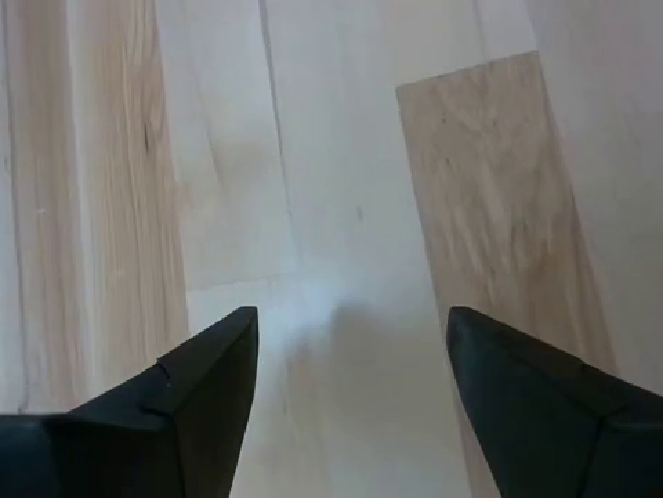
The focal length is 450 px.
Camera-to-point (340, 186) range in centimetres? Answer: 15.4 centimeters
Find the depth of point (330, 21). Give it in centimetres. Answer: 16.3 centimeters
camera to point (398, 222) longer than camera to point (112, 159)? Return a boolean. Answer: False
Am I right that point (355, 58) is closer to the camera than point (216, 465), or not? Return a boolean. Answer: False
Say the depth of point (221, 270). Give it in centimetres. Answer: 15.9 centimeters
